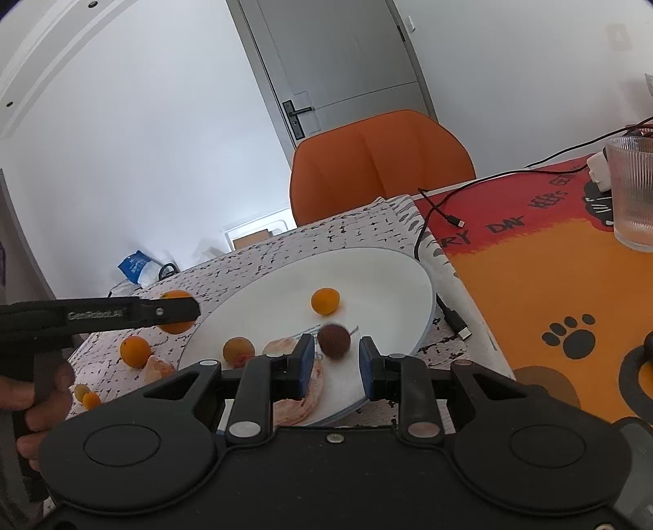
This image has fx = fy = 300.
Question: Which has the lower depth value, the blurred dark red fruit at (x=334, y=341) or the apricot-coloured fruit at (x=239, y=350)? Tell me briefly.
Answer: The blurred dark red fruit is nearer.

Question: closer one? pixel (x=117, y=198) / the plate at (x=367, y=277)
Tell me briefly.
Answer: The plate at (x=367, y=277) is in front.

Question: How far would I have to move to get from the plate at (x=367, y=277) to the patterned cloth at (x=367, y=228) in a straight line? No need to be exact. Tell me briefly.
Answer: Approximately 7 inches.

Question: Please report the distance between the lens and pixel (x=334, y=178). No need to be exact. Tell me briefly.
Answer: Around 29 inches.

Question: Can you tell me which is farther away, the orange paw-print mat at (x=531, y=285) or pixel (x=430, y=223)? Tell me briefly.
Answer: The farther one is pixel (x=430, y=223).

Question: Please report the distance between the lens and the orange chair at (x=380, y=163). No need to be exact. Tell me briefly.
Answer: Approximately 30 inches.

